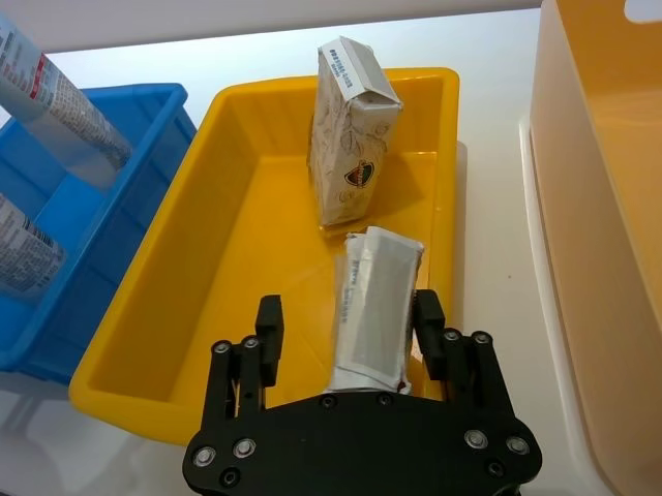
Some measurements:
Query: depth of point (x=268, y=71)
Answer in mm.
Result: Approximately 435 mm.
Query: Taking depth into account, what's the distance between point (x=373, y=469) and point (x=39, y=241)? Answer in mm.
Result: Approximately 285 mm.
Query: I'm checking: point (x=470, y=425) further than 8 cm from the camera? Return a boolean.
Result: True
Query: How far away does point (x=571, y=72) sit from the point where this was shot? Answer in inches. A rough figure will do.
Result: Approximately 7 in.
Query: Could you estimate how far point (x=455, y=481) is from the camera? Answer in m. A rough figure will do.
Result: Approximately 0.10 m.
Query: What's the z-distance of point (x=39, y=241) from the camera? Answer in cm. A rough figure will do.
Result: Approximately 28 cm.
